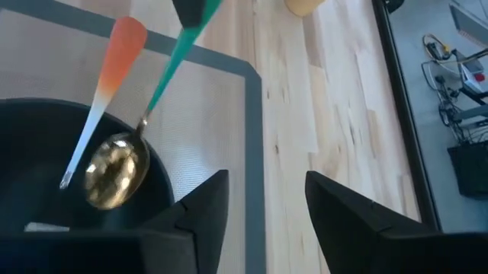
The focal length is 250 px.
Is the green-handled spoon located at (117, 168) left or right of the gripper, and by how much? In millimeters, please. Left by 94 millimetres
Along the gripper's axis, how far is the black bowl located at (41, 122) ahead of the jaws? In millimeters, please. 60 millimetres
distance left right from fingers to the black bowl located at (41, 122)? In millimeters, please. Left by 146 millimetres
How far does the hand have to reach forward to get level with the green-handled spoon located at (117, 168)? In millimeters, please. 49 millimetres
